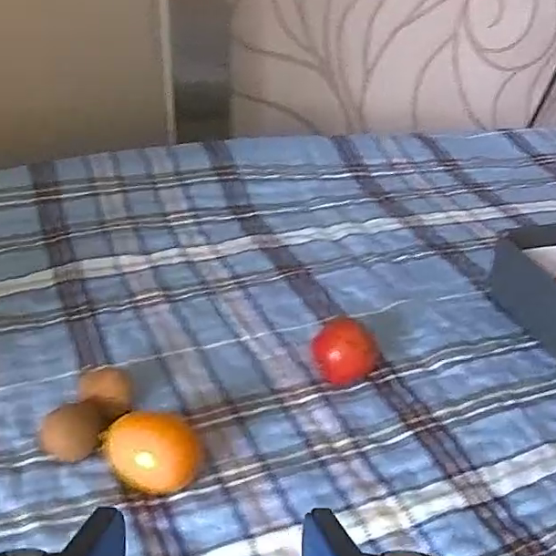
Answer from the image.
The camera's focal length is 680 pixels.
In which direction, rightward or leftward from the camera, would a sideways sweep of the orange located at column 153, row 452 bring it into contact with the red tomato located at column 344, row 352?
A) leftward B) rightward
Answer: B) rightward
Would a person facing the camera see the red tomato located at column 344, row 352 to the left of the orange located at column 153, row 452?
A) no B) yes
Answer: B) yes
